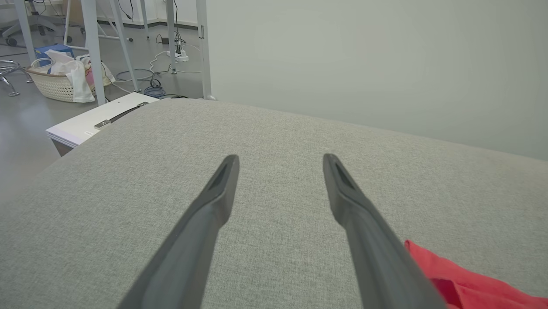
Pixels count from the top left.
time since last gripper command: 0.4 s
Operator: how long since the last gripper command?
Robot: It's been 0.4 s since the last gripper command.
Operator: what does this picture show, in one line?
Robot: An open two-finger gripper over a grey textured surface, with a bit of red material at the lower right and a cluttered floor at the upper left.
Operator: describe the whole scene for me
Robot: Two dark grey gripper fingers point out over a light grey, fabric-like surface, with something red at the lower right. Behind it is a plain pale wall or panel. At the upper left there's a floor with a cream basket full of stuff, some cables and metal legs.
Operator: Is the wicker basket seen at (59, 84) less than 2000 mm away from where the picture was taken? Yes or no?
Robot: Yes.
